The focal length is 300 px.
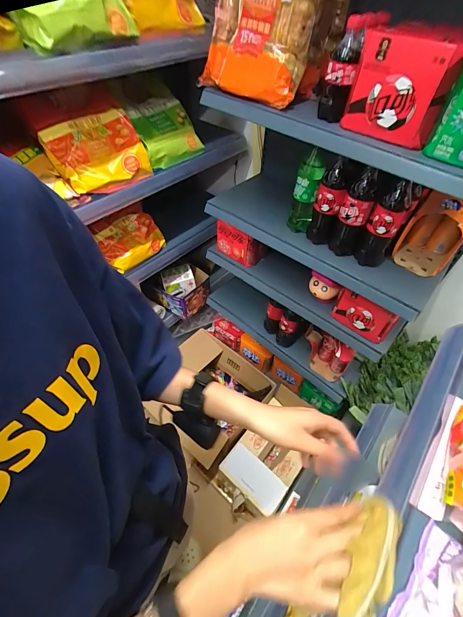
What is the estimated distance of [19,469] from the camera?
214mm

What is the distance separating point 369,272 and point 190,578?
28.33 inches

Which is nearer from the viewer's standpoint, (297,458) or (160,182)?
(160,182)

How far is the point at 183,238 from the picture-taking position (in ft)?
3.910

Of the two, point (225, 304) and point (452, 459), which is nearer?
point (452, 459)

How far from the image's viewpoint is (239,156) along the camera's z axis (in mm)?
1179

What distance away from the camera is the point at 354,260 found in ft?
2.636

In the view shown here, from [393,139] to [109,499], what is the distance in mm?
714

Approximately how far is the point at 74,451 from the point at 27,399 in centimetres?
7.7

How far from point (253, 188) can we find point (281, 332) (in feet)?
1.785

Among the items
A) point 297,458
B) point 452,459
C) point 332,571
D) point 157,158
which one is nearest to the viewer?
point 332,571

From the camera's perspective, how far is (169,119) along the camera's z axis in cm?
93.9

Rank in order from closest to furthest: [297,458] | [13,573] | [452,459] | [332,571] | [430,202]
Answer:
[13,573]
[332,571]
[452,459]
[430,202]
[297,458]

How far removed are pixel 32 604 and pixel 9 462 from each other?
0.102m

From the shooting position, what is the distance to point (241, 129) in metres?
1.067

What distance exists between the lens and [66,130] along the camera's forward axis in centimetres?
75.1

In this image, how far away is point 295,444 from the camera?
348 millimetres

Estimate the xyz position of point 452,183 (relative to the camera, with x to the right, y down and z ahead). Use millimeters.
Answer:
(370, -209, 504)

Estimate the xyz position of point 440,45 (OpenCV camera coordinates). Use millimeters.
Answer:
(319, -400, 458)

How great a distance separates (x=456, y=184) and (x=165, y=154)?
756 mm

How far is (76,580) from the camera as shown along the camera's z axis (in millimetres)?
252

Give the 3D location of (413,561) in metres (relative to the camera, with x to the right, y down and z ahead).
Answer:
(0.169, 0.236, 0.280)

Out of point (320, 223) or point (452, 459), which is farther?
point (320, 223)
